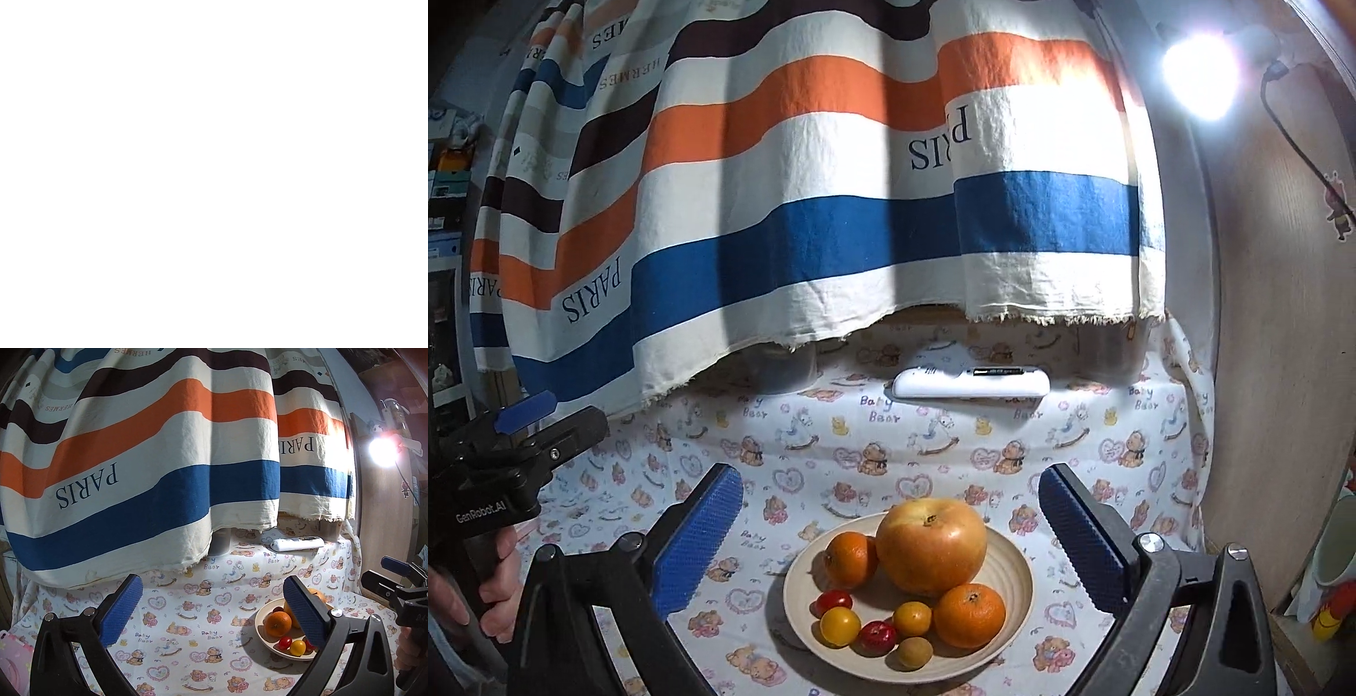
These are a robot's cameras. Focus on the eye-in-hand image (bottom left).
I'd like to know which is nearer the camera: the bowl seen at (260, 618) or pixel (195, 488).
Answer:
pixel (195, 488)
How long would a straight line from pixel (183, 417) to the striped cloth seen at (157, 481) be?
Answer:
8.7cm
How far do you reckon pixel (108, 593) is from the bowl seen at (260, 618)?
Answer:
31.4cm
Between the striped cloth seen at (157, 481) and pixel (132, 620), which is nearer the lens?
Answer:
the striped cloth seen at (157, 481)
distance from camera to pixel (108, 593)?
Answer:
26.4cm
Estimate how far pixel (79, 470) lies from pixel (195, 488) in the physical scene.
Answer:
20.1cm
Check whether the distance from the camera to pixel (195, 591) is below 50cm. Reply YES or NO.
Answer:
YES
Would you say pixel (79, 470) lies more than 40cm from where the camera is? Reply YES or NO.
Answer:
NO
